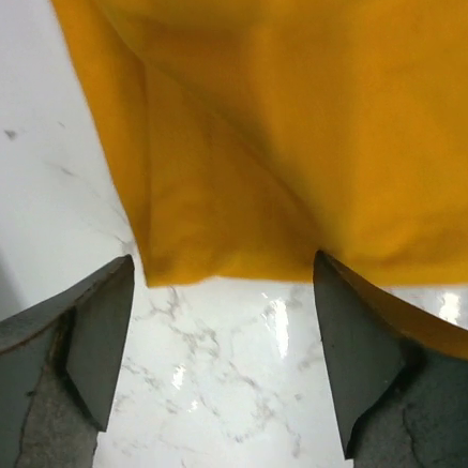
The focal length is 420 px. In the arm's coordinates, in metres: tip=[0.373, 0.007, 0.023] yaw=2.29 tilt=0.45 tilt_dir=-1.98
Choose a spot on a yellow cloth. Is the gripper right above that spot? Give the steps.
Yellow cloth: at (355, 106)
Spot straight below the gripper: (225, 254)
Gap right in the image ≈ 0.039 m
Gap up in the image ≈ 0.056 m
Image right, in the arm's axes = (cos(yaw), sin(yaw)) = (cos(2.29), sin(2.29)) = (-0.659, 0.752)
Image up, in the arm's axes = (-sin(yaw), cos(yaw)) = (-0.752, -0.659)
Move = gap right · image right + gap up · image up = 0.039 · (-0.659, 0.752) + 0.056 · (-0.752, -0.659) = (-0.068, -0.008) m
New position = tip + move = (0.373, 0.007) + (-0.068, -0.008) = (0.305, -0.001) m
Distance to move = √((-0.068)² + (-0.008)²) = 0.068 m
Lined up (within 0.02 m)? 0.068 ≥ 0.02, so no
